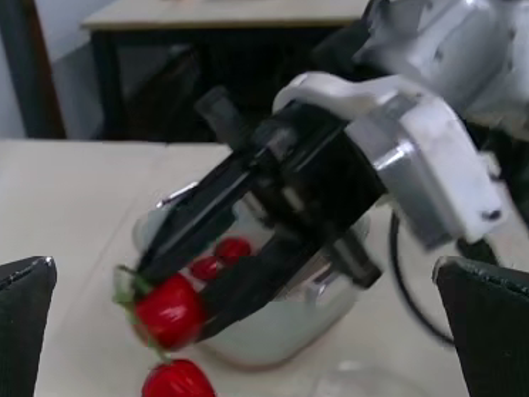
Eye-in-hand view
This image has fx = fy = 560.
Estimate depth: the cherries located at (169, 310). (in inches) Return JSON. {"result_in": 7.7}
The cherries located at (169, 310) width, in inches? Return JSON. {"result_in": 0.9}
